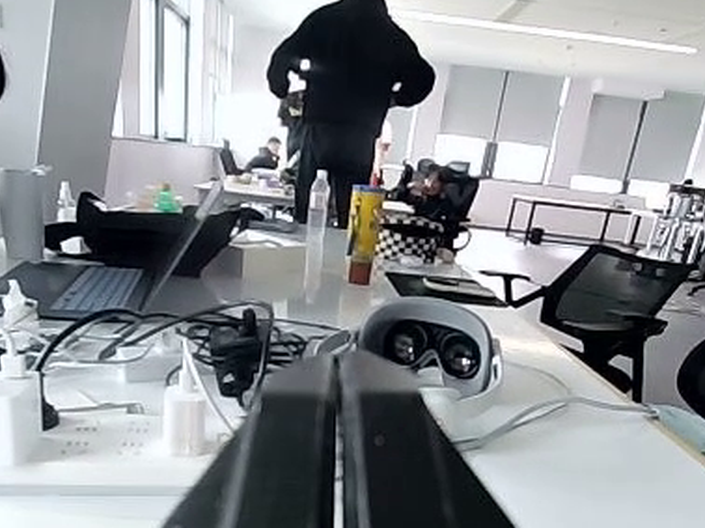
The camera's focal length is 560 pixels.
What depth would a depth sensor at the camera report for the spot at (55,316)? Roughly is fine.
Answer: Close to 31 inches.
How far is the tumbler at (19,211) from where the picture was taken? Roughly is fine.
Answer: Maybe 44 inches.
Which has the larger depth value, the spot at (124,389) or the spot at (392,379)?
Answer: The spot at (124,389) is the more distant one.
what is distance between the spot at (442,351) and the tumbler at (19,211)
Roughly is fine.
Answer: Estimated: 35 inches.
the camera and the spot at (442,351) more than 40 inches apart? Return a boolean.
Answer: false
